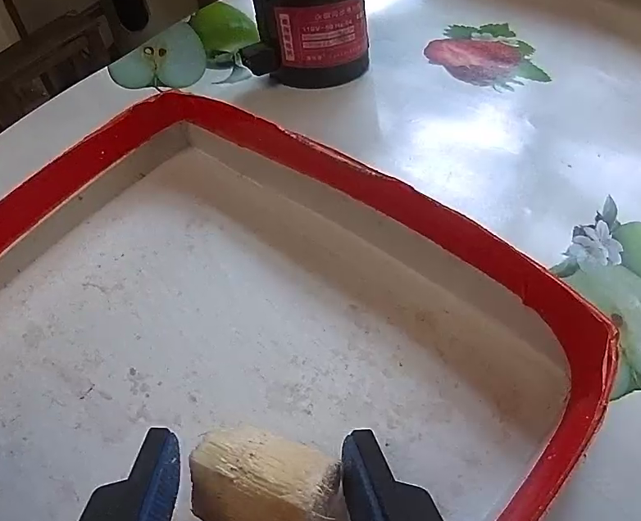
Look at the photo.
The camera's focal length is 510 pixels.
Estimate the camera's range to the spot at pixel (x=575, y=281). approximately 16.5 cm
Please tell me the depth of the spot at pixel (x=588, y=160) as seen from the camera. approximately 20.6 cm
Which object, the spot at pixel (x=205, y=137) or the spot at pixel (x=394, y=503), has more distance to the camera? the spot at pixel (x=205, y=137)
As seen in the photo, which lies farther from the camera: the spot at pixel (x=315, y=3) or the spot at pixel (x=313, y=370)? the spot at pixel (x=315, y=3)
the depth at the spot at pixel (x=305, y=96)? approximately 25.5 cm
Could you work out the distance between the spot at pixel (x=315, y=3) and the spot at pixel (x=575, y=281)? approximately 17.0 cm
